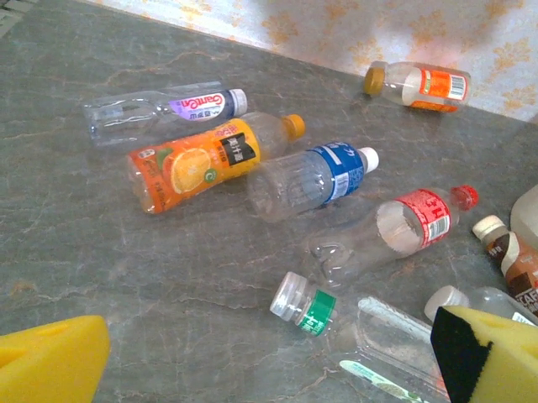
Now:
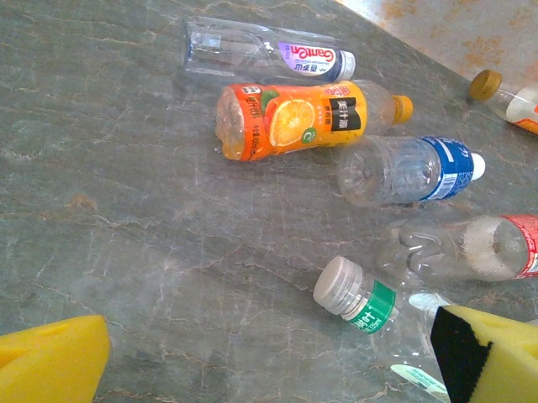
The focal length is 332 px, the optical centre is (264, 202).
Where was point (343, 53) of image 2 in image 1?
[233, 91]
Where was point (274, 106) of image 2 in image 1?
[170, 161]
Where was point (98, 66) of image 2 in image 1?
[16, 162]
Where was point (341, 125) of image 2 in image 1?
[237, 158]
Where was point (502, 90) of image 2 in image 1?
[391, 81]
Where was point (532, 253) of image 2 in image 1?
[425, 225]
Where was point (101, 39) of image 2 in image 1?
[14, 136]
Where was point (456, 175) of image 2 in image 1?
[346, 174]
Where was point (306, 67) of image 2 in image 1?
[200, 114]
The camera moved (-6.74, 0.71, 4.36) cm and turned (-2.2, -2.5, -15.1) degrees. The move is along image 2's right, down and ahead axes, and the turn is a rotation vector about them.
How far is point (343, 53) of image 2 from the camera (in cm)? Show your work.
In image 1: (233, 91)
Lens distortion: small
With the camera's turn undone = (233, 91) rotated by (2.2, 2.5, 15.1) degrees = (279, 74)
Shift in x = 279 - 343 = -64 px
Pixels from centre = 279 - 264 = 15 px
Depth = (focal length × move right - pixels from centre × move ahead) / shift = (332 × (-6.74) - 15 × 4.36) / (-64) = (-2237.68 - 65.4) / (-64) = -2303.08 / (-64) = 36.0 cm
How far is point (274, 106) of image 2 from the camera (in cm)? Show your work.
In image 1: (170, 161)
Lens distortion: small
With the camera's turn undone = (170, 161) rotated by (2.2, 2.5, 15.1) degrees = (200, 127)
Shift in x = 200 - 274 = -74 px
Pixels from centre = 200 - 264 = -64 px
Depth = (focal length × move right - pixels from centre × move ahead) / shift = (332 × (-6.74) - (-64) × 4.36) / (-74) = (-2237.68 - (-279.04)) / (-74) = -1958.64 / (-74) = 26.5 cm
